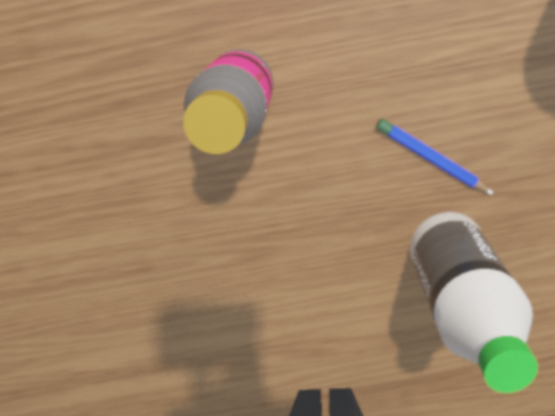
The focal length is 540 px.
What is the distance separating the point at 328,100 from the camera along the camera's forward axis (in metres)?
0.384

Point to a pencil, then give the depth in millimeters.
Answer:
(429, 154), 387 millimeters

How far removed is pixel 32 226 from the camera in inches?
17.20

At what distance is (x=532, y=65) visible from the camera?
0.365 metres

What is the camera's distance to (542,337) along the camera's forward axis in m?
0.456

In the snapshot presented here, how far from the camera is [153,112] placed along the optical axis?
39.6 cm

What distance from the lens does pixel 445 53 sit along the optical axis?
366mm

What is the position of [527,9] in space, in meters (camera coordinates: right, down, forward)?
(0.173, -0.137, 0.351)

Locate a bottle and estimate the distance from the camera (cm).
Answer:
[227,101], 26.9 cm

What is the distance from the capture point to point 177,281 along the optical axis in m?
0.451

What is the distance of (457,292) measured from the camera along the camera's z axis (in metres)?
0.322
